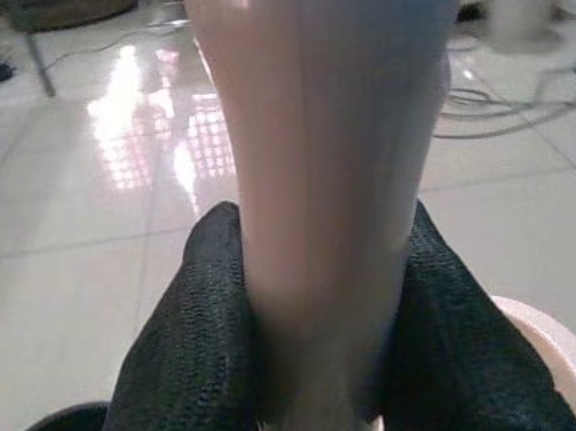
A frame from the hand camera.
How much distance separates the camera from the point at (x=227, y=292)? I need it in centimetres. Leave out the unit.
6.7

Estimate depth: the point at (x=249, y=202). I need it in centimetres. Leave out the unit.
5.9

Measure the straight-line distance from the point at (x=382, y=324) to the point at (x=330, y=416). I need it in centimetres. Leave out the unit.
1.7

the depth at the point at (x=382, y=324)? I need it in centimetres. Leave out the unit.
6.7

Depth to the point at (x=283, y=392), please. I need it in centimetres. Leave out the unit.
7.2

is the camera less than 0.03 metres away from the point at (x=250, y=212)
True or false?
false

